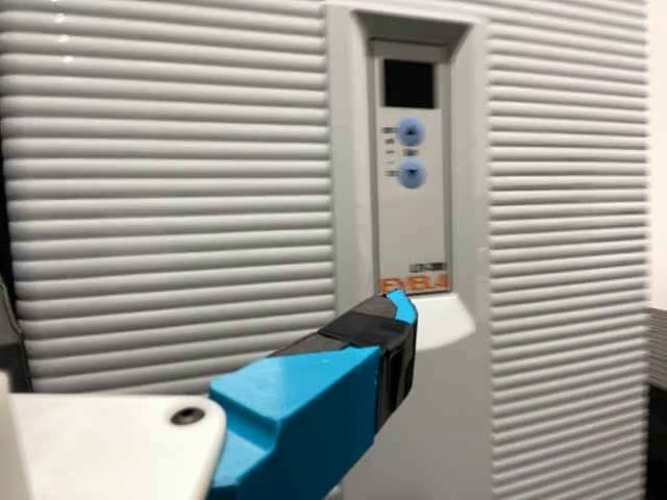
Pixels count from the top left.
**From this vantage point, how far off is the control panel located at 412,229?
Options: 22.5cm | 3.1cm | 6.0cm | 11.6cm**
22.5cm

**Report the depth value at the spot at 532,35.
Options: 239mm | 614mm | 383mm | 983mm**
239mm

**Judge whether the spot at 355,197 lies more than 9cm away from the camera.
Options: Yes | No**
Yes

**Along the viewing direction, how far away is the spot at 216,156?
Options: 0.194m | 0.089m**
0.194m

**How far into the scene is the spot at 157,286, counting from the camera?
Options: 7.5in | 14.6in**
7.5in

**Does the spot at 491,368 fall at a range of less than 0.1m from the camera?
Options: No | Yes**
No

